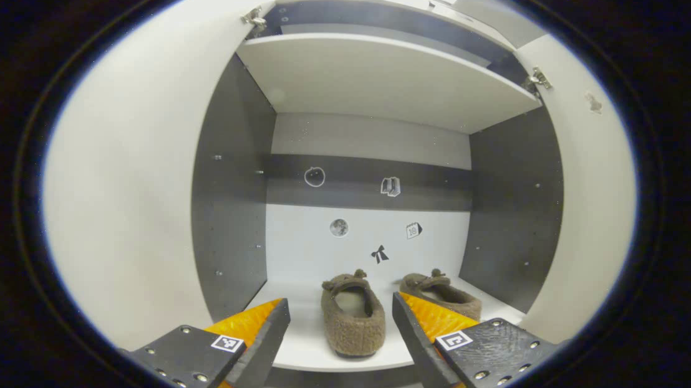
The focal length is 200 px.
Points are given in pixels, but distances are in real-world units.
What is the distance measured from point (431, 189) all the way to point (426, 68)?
321mm

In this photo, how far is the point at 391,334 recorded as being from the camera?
10.10 inches

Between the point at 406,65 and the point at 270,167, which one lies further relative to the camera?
the point at 270,167

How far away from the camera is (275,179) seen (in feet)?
1.373

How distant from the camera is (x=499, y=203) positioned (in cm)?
35.9

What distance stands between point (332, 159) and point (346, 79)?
20.3cm

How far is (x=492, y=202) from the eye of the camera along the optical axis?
1.243 ft

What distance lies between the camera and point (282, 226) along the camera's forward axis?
1.394ft

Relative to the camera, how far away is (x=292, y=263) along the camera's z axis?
0.429m

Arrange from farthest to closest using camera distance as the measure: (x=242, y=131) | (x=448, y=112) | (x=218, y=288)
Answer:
(x=448, y=112), (x=242, y=131), (x=218, y=288)

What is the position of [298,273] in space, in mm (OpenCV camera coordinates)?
(-110, 214, 431)

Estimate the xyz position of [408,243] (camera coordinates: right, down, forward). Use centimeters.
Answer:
(15.4, 13.5, 45.7)

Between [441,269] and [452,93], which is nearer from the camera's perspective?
[452,93]

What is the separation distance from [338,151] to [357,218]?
0.579 ft

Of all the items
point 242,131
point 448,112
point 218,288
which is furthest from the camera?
point 448,112

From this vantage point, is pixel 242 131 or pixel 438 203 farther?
pixel 438 203

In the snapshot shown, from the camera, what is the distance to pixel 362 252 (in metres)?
0.446

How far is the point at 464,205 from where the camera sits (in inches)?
18.42

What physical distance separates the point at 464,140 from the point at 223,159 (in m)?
0.555

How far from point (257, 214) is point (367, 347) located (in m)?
0.315

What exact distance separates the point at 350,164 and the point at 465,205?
333 millimetres

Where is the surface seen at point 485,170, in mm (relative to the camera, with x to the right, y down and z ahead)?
(351, -69, 407)

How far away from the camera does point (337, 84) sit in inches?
11.81
